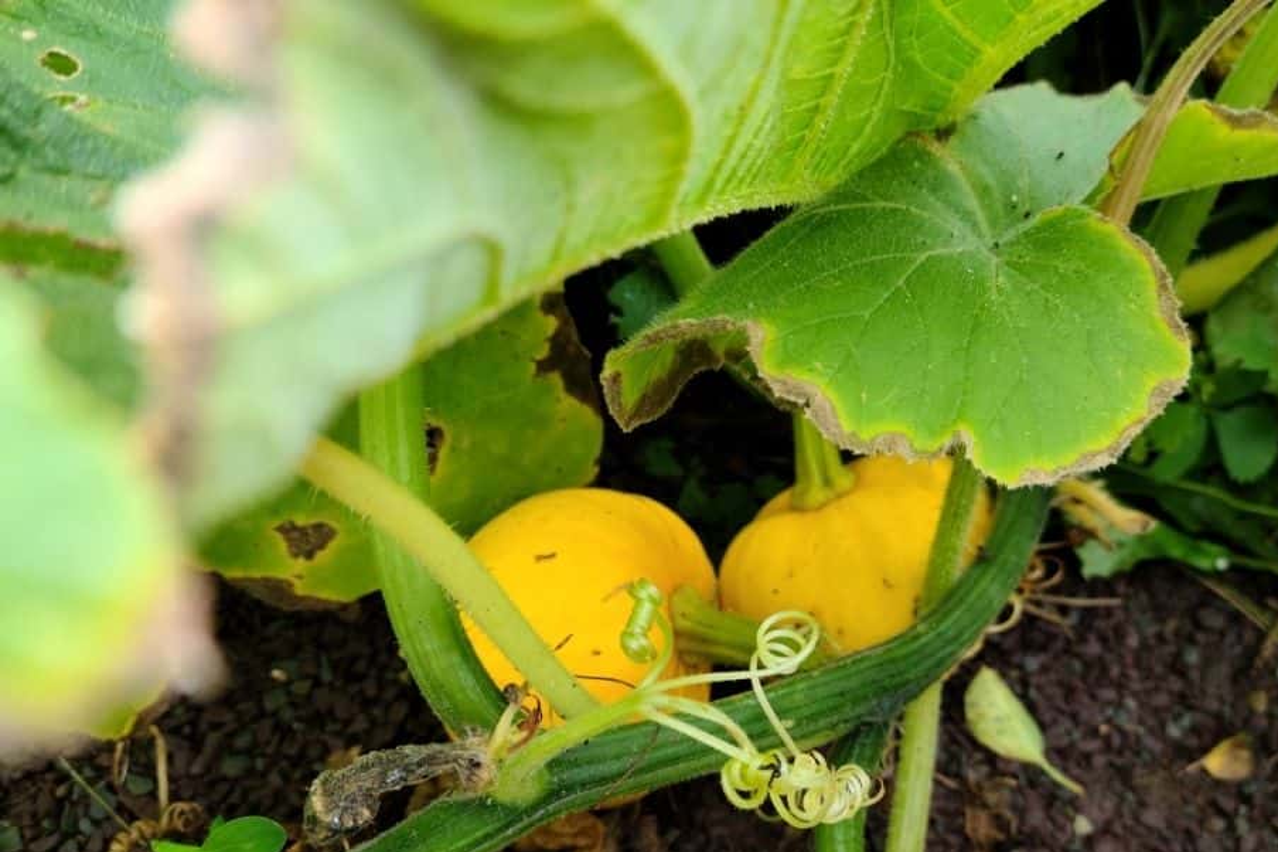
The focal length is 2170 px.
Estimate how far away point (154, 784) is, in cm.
87.5
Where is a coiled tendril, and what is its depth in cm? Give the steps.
Position in the image: (745, 762)
Edge pixels: (629, 586), (847, 818)
Size in the image = √((847 − 629)² + (818 − 586)²) = 318 px
Real size ≈ 10.0 cm
Distance = focal length × real size ÷ size in the image = 2170 × 10.0 ÷ 318 = 68.2 cm
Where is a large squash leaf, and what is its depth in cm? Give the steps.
Position in the image: (948, 302)
Edge pixels: (609, 361), (1161, 268)
Size in the image = √((1161 − 609)² + (361 − 268)²) = 560 px
Real size ≈ 17.7 cm
Distance = focal length × real size ÷ size in the image = 2170 × 17.7 ÷ 560 = 68.6 cm
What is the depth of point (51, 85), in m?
0.66
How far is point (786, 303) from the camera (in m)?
0.68
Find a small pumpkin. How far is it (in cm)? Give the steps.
Position in the image: (848, 552)
Edge pixels: (723, 603), (984, 496)
Size in the image = √((984 − 723)² + (603 − 496)²) = 282 px
Real size ≈ 11.3 cm
Distance = focal length × real size ÷ size in the image = 2170 × 11.3 ÷ 282 = 87.0 cm
